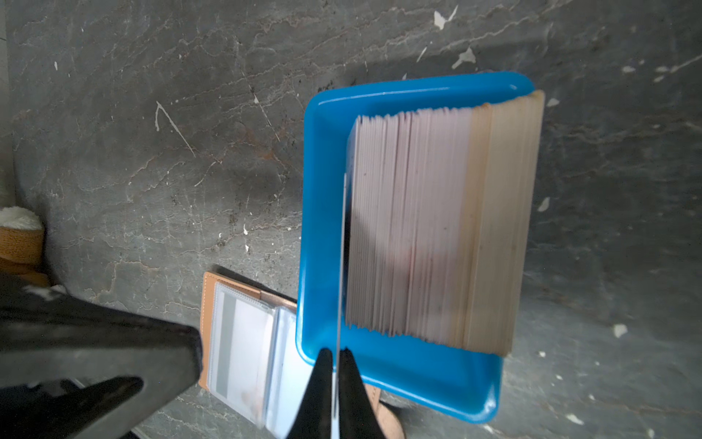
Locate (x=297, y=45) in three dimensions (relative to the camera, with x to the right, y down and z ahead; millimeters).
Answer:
(-28, -112, 169)

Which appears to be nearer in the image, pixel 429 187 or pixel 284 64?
pixel 429 187

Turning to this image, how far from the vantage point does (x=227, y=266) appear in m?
0.210

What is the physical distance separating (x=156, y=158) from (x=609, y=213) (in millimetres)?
329

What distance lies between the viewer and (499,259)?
88 millimetres

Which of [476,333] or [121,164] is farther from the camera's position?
[121,164]

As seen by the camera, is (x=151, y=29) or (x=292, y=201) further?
(x=151, y=29)

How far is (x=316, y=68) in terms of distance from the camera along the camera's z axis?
16.4 centimetres

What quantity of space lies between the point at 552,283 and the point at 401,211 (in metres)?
0.092

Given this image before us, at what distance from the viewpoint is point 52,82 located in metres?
0.308

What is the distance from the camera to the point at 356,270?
10.7cm

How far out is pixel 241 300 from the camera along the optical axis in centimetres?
19.3

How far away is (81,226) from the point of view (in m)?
0.303

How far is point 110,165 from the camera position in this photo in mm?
268

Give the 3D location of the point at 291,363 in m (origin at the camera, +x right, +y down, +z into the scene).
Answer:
(-0.034, 0.098, 0.181)

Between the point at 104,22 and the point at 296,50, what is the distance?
9.63 inches

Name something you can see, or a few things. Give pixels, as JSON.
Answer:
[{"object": "single credit card", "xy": [341, 267]}]

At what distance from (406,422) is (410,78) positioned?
199 mm
